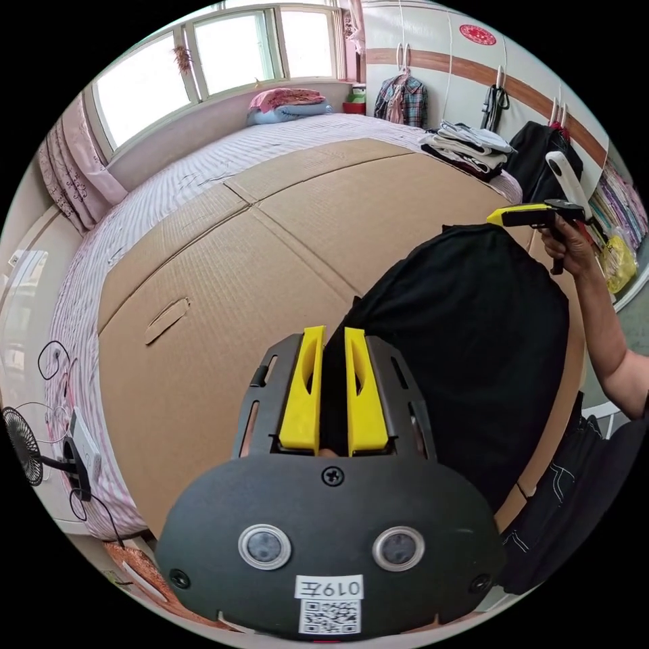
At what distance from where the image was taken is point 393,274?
0.28 m

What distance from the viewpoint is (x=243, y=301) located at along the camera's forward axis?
0.30 meters

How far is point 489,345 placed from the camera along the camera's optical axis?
229mm

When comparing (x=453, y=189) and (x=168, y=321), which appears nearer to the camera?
(x=168, y=321)

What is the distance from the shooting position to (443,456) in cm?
17.3

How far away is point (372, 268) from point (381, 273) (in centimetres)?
1.8

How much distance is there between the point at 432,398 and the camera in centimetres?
20.8

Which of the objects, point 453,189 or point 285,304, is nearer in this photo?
point 285,304

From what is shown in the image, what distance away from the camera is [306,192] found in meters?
0.44

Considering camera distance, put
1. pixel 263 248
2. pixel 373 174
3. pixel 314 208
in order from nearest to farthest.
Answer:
1. pixel 263 248
2. pixel 314 208
3. pixel 373 174

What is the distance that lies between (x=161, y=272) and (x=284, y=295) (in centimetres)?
37.0

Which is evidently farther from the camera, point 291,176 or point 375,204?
point 291,176

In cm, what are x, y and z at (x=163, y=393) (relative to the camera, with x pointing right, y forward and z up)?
(-27.9, 24.3, -11.2)

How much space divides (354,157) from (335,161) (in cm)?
9.8

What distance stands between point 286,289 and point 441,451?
32.3cm

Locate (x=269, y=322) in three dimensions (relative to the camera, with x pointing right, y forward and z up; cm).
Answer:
(-8.7, 28.2, 0.8)

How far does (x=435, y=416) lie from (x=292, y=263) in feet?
1.07

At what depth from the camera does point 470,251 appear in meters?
0.30

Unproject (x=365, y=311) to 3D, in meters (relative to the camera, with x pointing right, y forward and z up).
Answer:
(0.052, 0.253, 0.022)

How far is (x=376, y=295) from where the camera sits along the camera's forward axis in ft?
0.87

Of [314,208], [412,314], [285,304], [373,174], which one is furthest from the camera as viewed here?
[373,174]

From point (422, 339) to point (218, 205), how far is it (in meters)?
0.64

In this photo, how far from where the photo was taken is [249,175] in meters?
0.53
